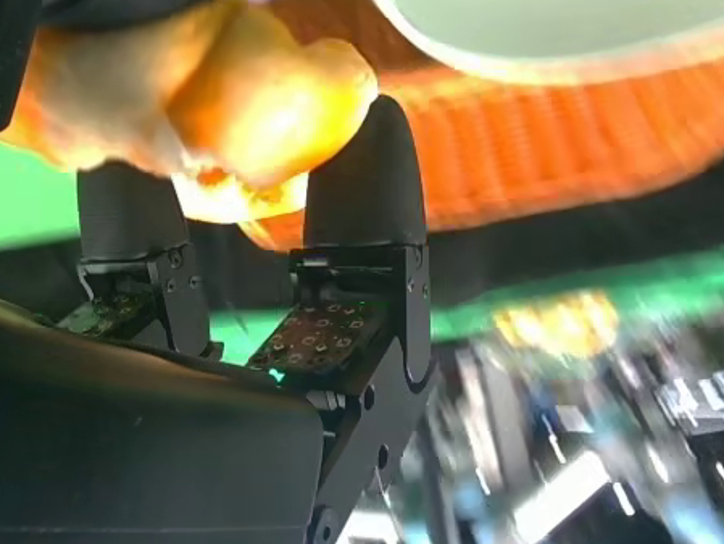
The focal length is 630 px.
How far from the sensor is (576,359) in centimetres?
96.7

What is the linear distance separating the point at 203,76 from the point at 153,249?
5.5 centimetres

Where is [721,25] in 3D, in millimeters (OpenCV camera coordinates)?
(132, -91, 231)

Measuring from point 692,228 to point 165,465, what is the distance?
0.97m

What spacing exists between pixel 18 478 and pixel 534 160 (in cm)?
41.0

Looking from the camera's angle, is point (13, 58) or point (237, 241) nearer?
point (13, 58)

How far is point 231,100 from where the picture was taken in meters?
0.09

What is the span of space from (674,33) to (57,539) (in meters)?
0.26

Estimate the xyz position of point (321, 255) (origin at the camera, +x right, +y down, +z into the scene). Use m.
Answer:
(-0.008, -0.003, 0.122)

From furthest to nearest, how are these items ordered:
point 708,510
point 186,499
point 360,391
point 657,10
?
point 708,510, point 657,10, point 360,391, point 186,499

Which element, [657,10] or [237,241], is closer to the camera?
[657,10]

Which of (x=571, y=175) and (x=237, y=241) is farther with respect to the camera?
(x=237, y=241)

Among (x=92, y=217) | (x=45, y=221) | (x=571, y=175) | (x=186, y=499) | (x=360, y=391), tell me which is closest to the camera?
(x=186, y=499)

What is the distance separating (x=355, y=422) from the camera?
0.323 ft

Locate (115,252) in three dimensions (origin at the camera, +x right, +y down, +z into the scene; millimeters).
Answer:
(-52, -4, 129)

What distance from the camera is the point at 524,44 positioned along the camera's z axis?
0.747 feet

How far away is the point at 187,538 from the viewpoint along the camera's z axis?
0.207ft

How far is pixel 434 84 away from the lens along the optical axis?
0.835 ft

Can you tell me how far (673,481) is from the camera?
105.9 centimetres

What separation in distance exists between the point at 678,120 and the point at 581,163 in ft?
0.21

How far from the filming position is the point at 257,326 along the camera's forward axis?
0.84 metres

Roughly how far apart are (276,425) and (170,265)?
0.233 ft

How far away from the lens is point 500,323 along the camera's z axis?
101.3 cm
